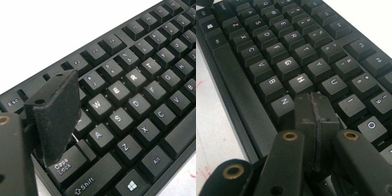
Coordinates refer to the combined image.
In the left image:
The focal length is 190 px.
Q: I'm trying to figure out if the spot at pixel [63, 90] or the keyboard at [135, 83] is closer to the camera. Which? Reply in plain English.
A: Of the spot at pixel [63, 90] and the keyboard at [135, 83], the one in front from the camera's view is the spot at pixel [63, 90].
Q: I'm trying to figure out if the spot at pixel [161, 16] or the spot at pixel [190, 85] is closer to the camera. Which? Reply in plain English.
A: Of the spot at pixel [161, 16] and the spot at pixel [190, 85], the one in front from the camera's view is the spot at pixel [190, 85].
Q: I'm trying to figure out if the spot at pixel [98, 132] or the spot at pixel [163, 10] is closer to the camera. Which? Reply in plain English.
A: Of the spot at pixel [98, 132] and the spot at pixel [163, 10], the one in front from the camera's view is the spot at pixel [98, 132].
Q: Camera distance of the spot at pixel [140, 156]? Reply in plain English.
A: The depth of the spot at pixel [140, 156] is 130 mm.
